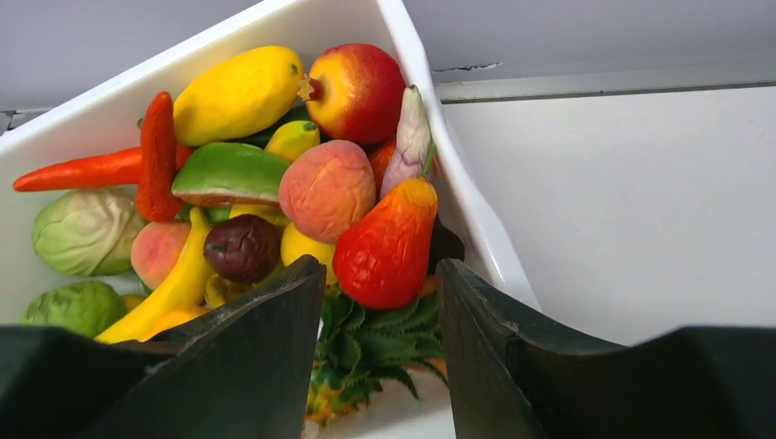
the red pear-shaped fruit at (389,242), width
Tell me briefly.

Approximately 0.050m.

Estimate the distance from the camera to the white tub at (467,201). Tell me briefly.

It's roughly 0.211m from the lens.

